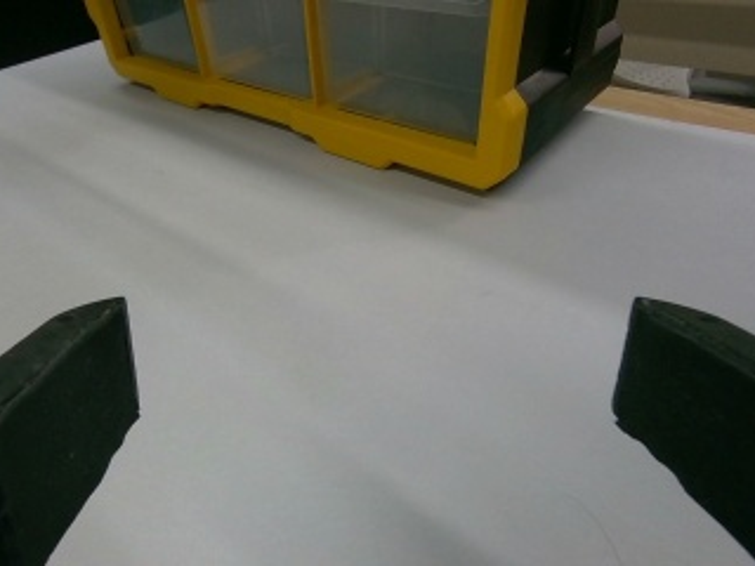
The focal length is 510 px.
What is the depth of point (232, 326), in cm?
21.8
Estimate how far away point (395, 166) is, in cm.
31.2
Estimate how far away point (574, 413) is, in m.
0.171
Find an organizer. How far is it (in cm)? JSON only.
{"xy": [430, 86], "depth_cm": 27.2}
